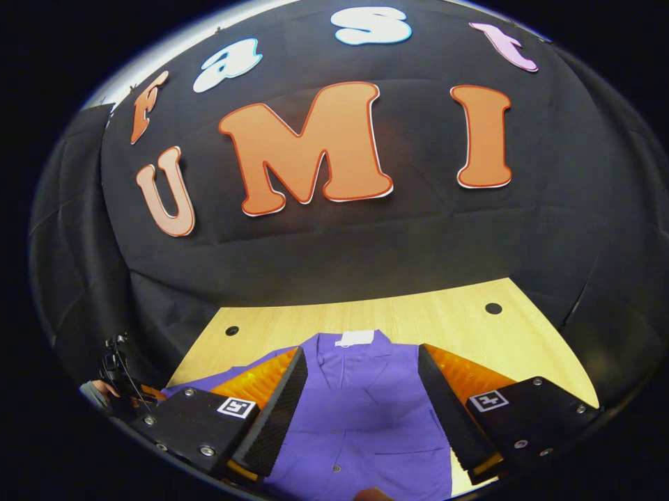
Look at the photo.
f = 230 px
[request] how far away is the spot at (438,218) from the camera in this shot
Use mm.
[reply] 492 mm
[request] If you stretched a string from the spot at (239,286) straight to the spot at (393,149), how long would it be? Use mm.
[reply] 641 mm
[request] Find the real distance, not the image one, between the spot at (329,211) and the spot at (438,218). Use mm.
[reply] 261 mm
